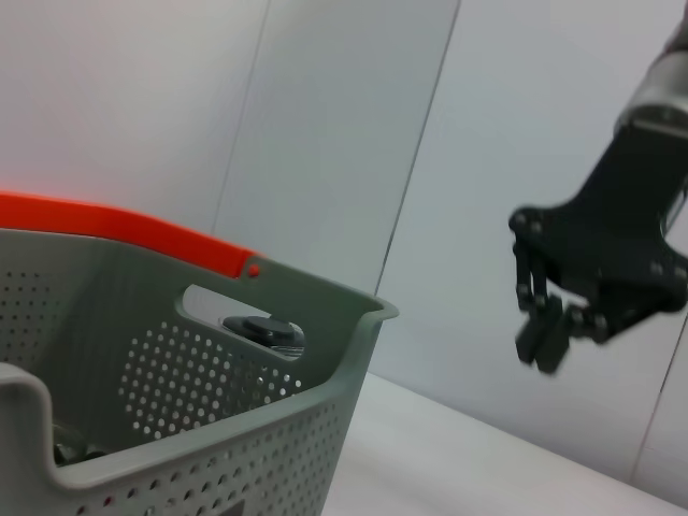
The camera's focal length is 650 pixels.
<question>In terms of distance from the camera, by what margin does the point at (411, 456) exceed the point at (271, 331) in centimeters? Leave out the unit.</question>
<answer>12.4</answer>
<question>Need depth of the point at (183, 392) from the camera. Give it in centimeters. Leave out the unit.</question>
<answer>48.8</answer>
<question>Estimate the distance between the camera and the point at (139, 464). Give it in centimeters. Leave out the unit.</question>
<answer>20.8</answer>
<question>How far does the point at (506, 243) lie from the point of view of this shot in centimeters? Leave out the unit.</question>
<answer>87.5</answer>
